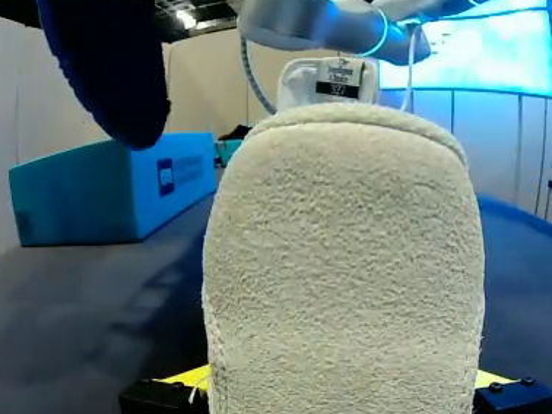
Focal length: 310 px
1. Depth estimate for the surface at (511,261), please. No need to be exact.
Somewhere near 0.25 meters.
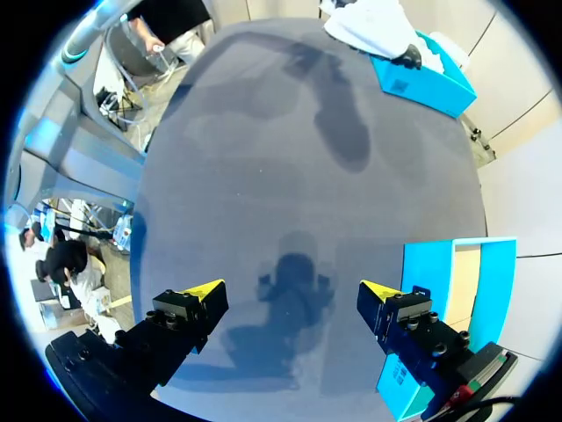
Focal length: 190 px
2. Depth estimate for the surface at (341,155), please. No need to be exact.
Somewhere near 0.36 meters.
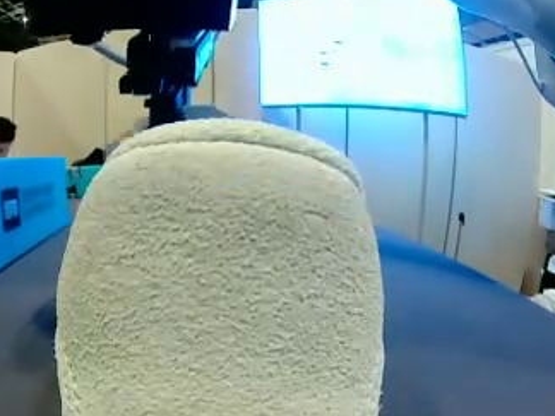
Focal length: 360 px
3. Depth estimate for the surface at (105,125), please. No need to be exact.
Somewhere near 2.23 meters.
